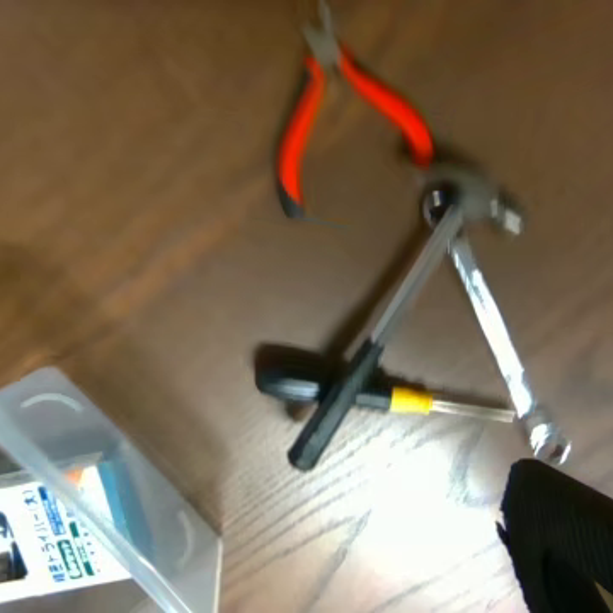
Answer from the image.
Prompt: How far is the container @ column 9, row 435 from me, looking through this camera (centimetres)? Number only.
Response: 24.9

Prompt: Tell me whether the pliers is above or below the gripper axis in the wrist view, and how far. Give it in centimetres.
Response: up by 6.8

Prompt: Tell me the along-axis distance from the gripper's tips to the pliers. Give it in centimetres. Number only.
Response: 24.5

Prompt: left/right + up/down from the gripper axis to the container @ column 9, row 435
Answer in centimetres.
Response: left by 10.2; down by 8.6

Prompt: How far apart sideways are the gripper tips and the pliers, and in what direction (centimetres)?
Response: right by 5.0

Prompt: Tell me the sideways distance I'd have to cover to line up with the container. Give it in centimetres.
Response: left by 10.2

